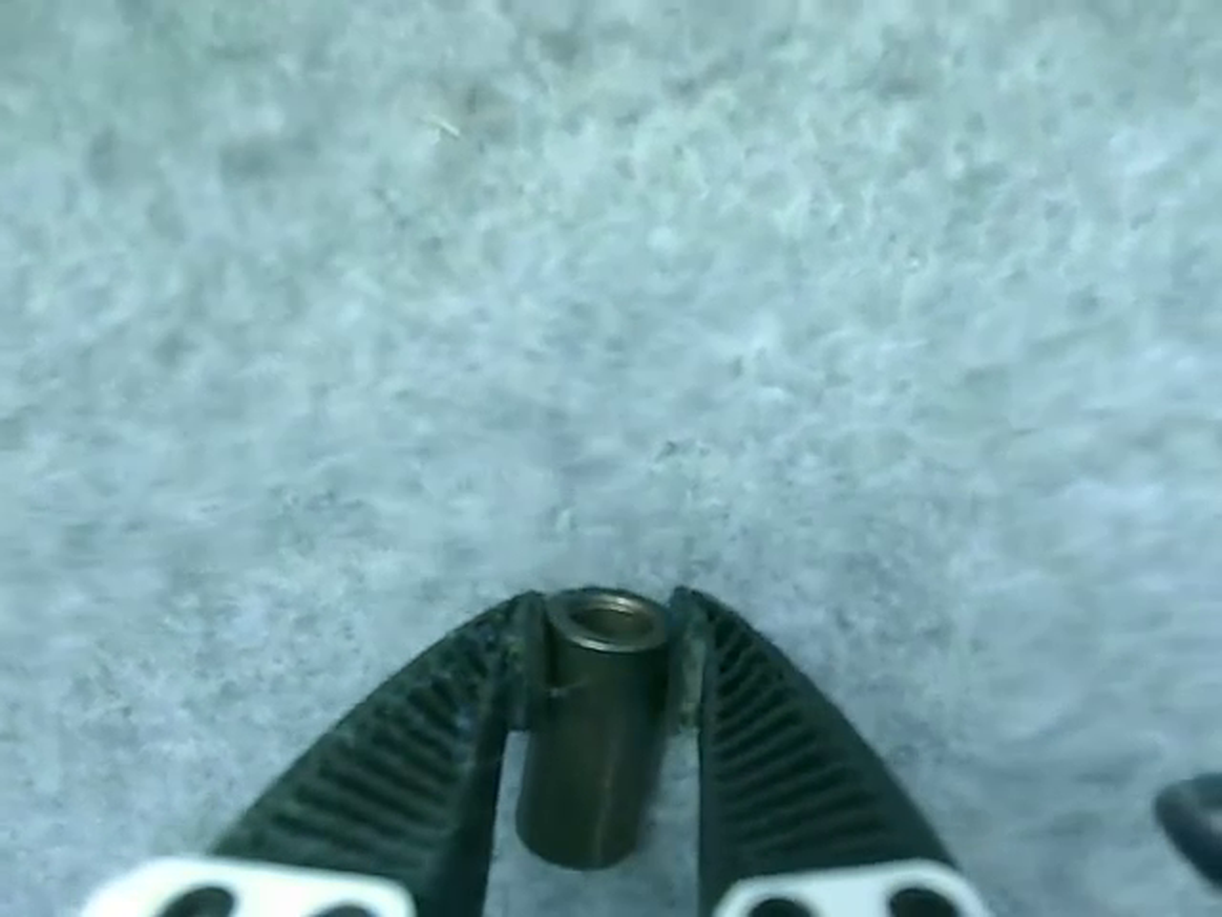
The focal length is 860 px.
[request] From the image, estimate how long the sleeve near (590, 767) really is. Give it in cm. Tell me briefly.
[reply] 3.6 centimeters.
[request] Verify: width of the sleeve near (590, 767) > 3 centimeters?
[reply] no
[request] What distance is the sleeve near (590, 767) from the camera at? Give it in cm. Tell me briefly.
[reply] About 10.9 centimeters from the camera.
